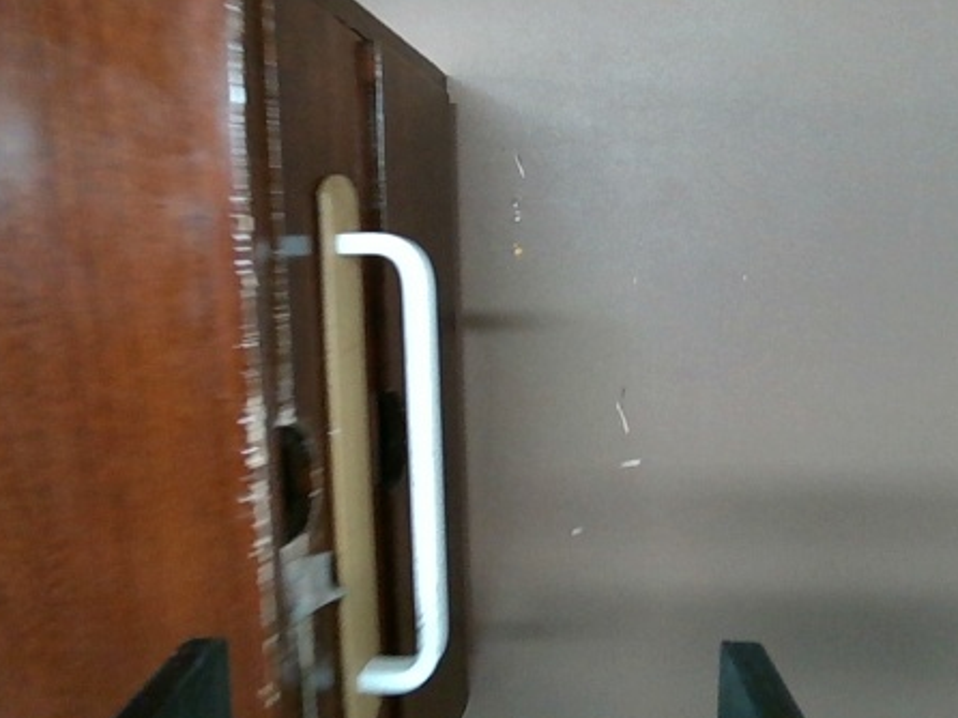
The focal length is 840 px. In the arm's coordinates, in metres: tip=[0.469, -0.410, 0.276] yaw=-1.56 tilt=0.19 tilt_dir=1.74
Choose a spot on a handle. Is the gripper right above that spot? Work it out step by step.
Handle: at (389, 676)
Going straight down, the gripper lands at: (607, 402)
Gap right in the picture ≈ -0.061 m
Gap up in the picture ≈ -0.066 m
Picture right, in the arm's axes = (cos(yaw), sin(yaw)) = (cos(-1.56), sin(-1.56)) = (0.011, -1.000)
Picture up, in the arm's axes = (-sin(yaw), cos(yaw)) = (1.000, 0.011)
Move = gap right × picture right + gap up × picture up = -0.061 × (0.011, -1.000) + (-0.066) × (1.000, 0.011) = (-0.067, 0.060) m
New position = tip + move = (0.469, -0.410) + (-0.067, 0.060) = (0.402, -0.350) m
Length of the move = √((-0.067)² + 0.060²) = 0.090 m
Lined up (within 0.02 m)? 0.090 ≥ 0.02, so no
